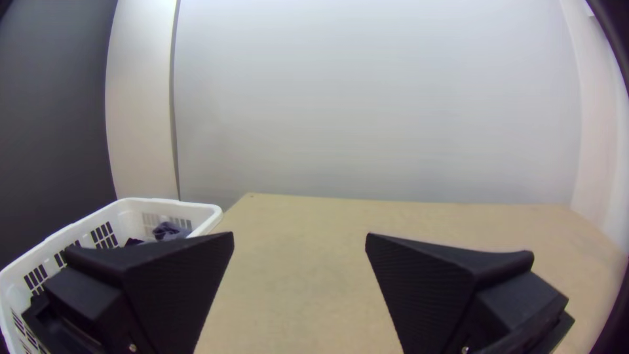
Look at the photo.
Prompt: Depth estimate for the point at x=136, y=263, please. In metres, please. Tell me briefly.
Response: 0.045 m, roughly.

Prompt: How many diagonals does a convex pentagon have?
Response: A convex pentagon has five diagonals.

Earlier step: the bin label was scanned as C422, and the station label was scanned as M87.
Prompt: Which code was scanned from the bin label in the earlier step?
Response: The code scanned from the bin label was C422.

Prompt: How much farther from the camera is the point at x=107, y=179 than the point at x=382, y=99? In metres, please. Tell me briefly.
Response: My estimate is 0.336 m.

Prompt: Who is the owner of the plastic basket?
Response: The photo cannot tell.

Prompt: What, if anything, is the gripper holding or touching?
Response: Nothing; the gripper is empty.

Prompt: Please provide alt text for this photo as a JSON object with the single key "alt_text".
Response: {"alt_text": "Two dark gripper fingers over a bare tan surface, with a white plastic basket holding dark fabric at the left."}

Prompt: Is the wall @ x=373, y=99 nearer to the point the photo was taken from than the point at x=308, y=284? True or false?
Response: false

